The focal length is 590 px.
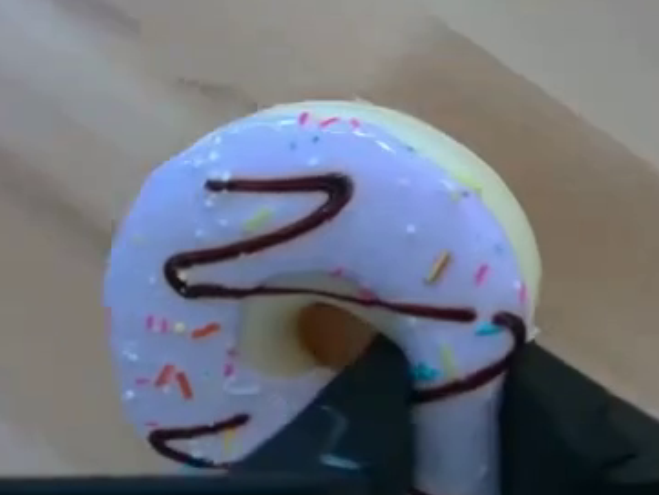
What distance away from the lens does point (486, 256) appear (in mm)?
82

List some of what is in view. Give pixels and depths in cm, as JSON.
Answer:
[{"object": "pale pink-white donut", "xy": [322, 320], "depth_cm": 10.1}]

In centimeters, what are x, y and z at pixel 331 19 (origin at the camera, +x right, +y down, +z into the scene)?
(0.1, -4.6, 12.0)

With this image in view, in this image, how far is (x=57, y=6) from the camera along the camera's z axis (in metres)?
0.134

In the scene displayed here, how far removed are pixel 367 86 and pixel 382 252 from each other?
4.8 centimetres

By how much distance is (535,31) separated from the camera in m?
0.110

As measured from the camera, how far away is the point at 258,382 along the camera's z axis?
97mm

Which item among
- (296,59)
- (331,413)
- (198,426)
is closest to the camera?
(331,413)

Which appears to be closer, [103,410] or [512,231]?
[512,231]

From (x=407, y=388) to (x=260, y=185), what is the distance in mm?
36

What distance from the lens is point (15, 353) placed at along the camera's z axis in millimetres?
150

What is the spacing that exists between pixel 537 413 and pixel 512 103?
6.6 cm

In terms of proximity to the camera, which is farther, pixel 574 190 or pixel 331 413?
pixel 574 190

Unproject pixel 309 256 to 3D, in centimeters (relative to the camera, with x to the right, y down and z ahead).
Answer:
(-0.3, 0.1, 8.8)

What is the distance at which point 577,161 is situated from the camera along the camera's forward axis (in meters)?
0.112

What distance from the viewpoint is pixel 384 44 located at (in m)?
0.118

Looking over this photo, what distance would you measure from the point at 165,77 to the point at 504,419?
0.320ft

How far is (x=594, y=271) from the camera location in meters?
0.114
